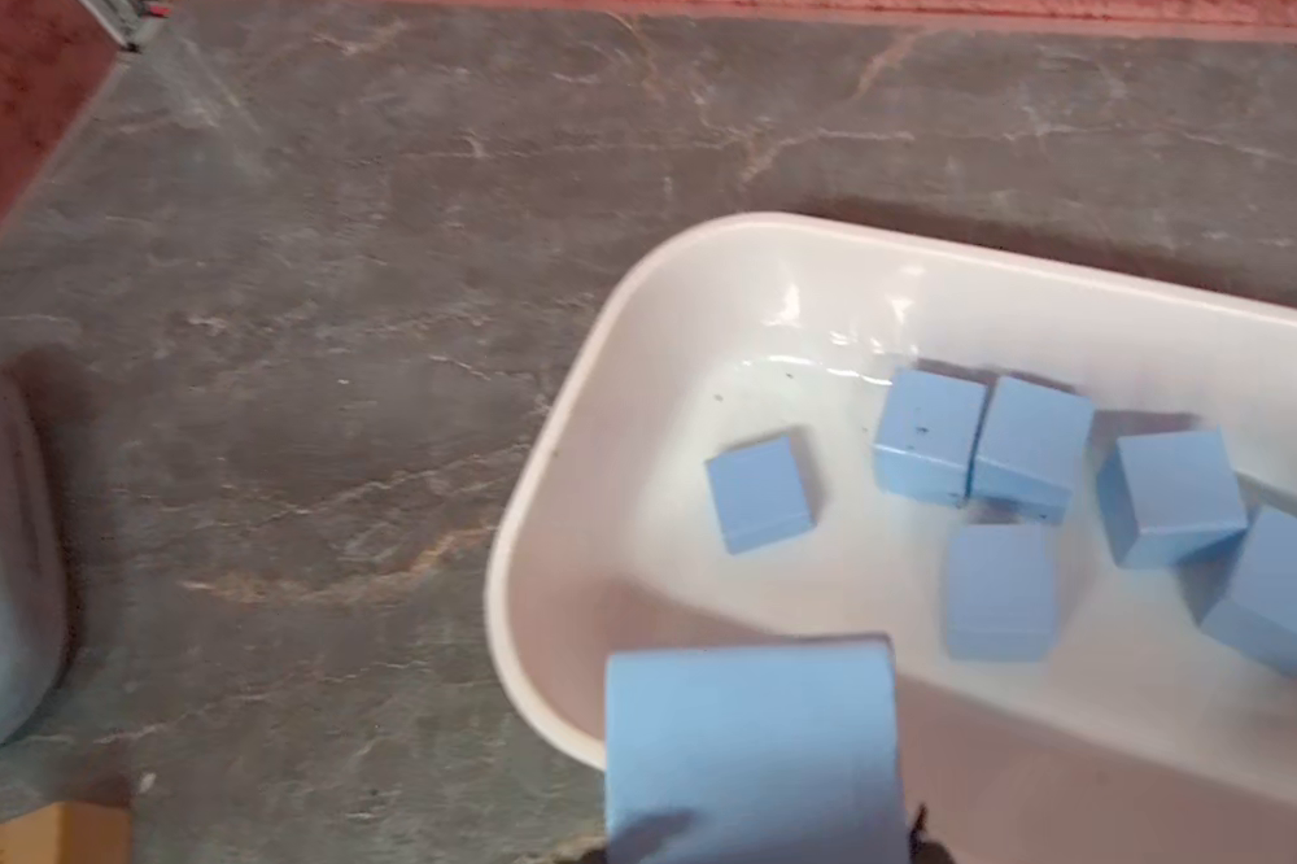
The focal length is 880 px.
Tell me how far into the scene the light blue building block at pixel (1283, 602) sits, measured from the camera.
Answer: around 0.235m
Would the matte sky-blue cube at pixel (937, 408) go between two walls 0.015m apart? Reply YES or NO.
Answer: NO
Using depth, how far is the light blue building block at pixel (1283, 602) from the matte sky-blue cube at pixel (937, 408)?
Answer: around 0.106m
